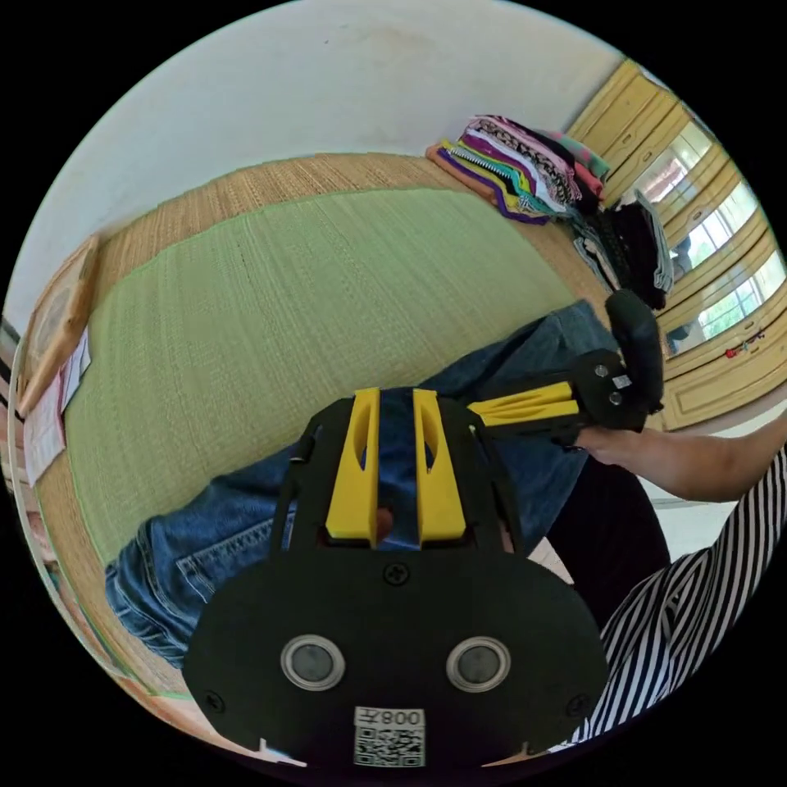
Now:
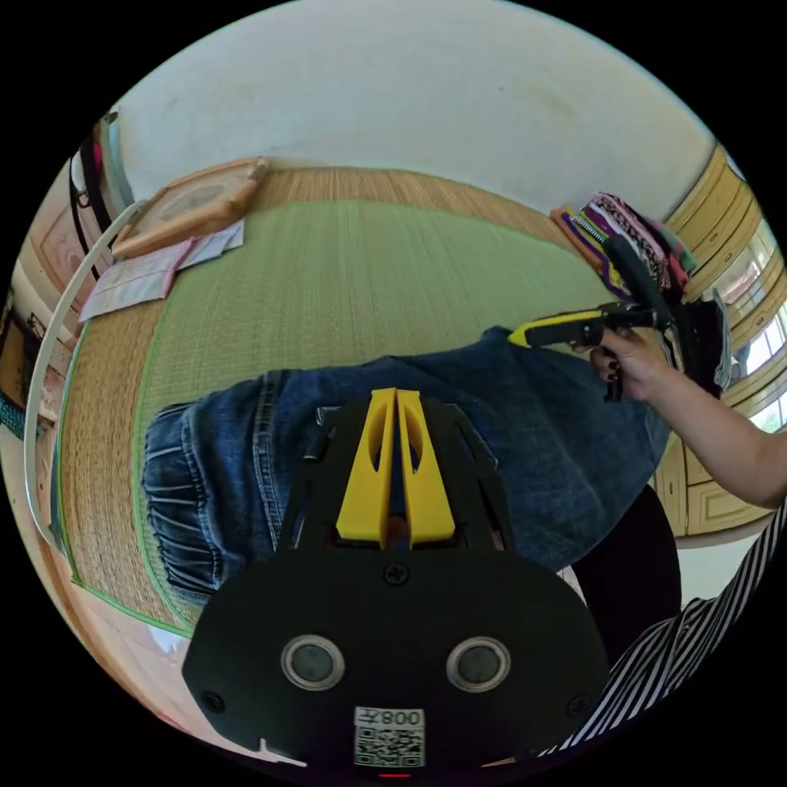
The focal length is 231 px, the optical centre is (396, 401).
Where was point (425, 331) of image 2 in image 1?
[257, 391]
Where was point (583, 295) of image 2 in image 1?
[473, 237]
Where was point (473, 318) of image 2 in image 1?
[312, 343]
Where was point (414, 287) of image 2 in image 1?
[236, 336]
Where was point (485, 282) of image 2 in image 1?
[326, 281]
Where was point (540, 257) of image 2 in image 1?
[409, 211]
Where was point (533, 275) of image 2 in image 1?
[397, 240]
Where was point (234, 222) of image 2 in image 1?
[82, 334]
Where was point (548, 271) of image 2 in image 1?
[421, 225]
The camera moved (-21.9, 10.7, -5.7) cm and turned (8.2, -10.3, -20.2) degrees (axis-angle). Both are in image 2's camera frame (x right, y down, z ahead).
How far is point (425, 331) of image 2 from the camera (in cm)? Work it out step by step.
Same point in image 1: (257, 391)
Lens distortion: too large to triangulate
Depth ≈ 45.0 cm
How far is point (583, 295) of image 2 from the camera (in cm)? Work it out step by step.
Same point in image 1: (473, 237)
Lens distortion: too large to triangulate
Depth ≈ 68.1 cm
